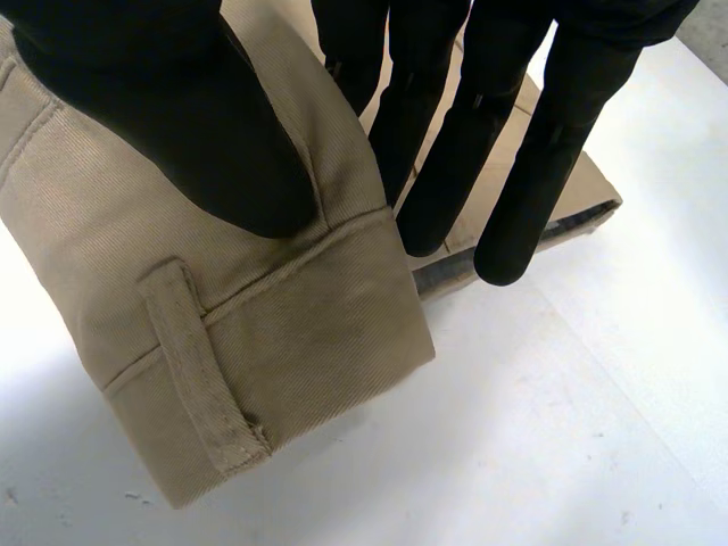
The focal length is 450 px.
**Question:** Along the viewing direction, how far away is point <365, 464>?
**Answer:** 0.162 m

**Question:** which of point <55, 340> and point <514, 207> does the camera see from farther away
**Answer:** point <55, 340>

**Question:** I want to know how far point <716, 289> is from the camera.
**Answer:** 0.305 m

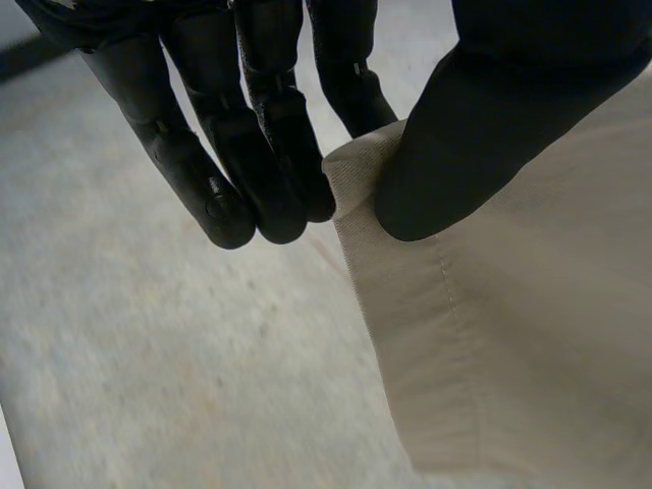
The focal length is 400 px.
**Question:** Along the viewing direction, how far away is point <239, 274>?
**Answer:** 0.714 m

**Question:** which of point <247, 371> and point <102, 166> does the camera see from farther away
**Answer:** point <102, 166>

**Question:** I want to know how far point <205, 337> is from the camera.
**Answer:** 0.661 m

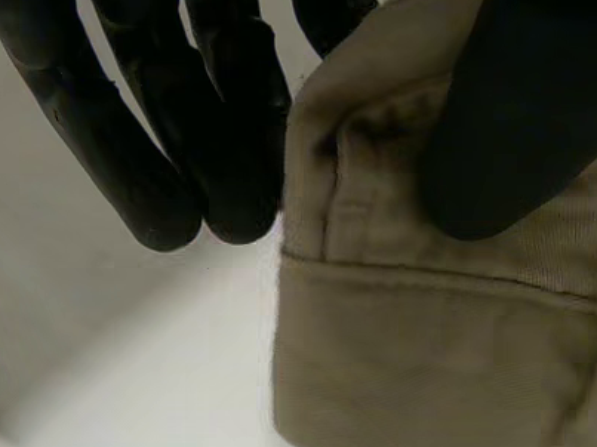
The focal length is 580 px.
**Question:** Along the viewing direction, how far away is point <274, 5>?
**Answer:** 0.609 m

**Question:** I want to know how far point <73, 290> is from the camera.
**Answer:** 0.609 m

